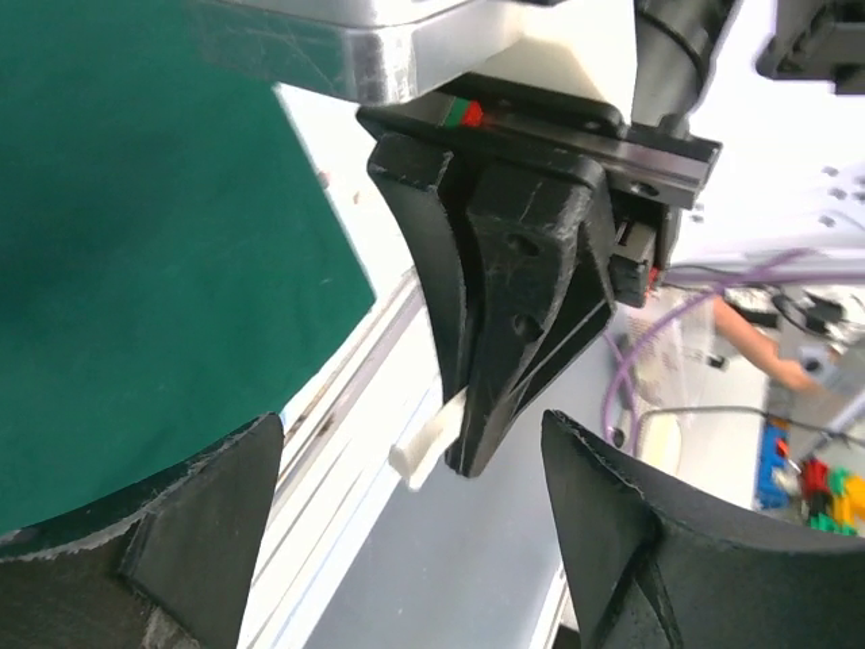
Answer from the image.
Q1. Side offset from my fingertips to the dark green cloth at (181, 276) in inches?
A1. 5.2 in to the left

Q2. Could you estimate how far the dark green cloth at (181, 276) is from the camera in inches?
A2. 11.2 in

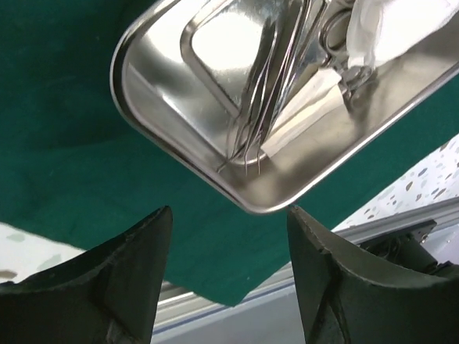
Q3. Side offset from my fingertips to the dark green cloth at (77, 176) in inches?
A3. 3.6 in to the left

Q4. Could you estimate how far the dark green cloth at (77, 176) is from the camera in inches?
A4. 7.0 in

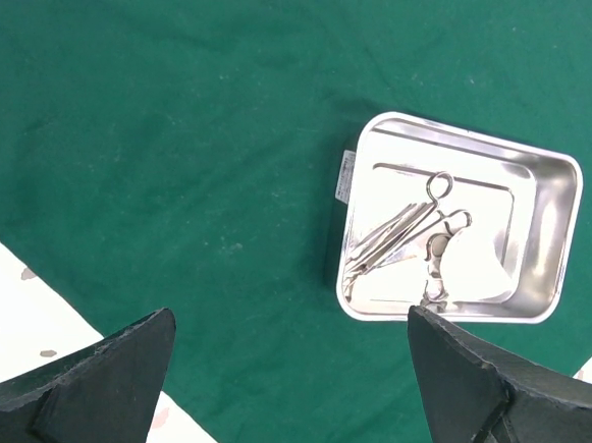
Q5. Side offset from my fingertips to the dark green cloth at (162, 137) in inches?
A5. 3.8 in to the left

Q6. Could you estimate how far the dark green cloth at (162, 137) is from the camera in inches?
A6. 11.0 in

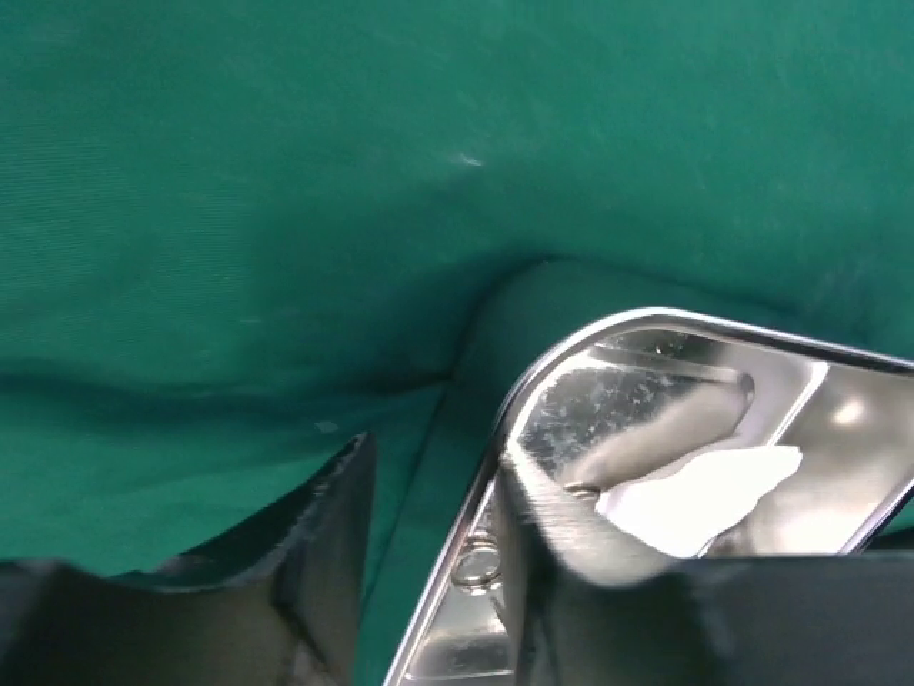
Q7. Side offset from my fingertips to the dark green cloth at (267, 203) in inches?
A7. 1.5 in to the left

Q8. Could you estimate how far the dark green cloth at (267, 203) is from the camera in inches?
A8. 5.0 in

